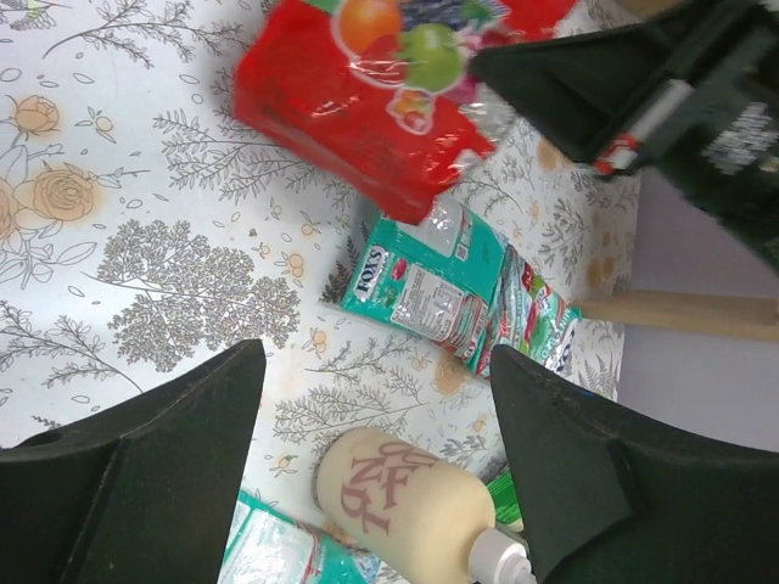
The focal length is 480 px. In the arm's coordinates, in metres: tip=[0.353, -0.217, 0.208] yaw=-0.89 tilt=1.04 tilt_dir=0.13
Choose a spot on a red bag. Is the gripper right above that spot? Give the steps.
Red bag: at (358, 84)
Where the gripper would land: (174, 314)
Error right in the picture ~ 0.068 m
Error up in the picture ~ 0.129 m
Picture right, in the arm's axes = (cos(yaw), sin(yaw)) = (cos(-0.89), sin(-0.89)) = (0.629, -0.777)
Picture up, in the arm's axes = (-sin(yaw), cos(yaw)) = (0.777, 0.629)
Move = error right * picture right + error up * picture up = 0.068 * (0.629, -0.777) + 0.129 * (0.777, 0.629) = (0.143, 0.028) m
Goal = tip + move = (0.353, -0.217) + (0.143, 0.028) = (0.496, -0.189) m
Length of the move = sqrt(0.143**2 + 0.028**2) = 0.146 m
Lined up (within 0.02 m)? 0.146 >= 0.02, so no
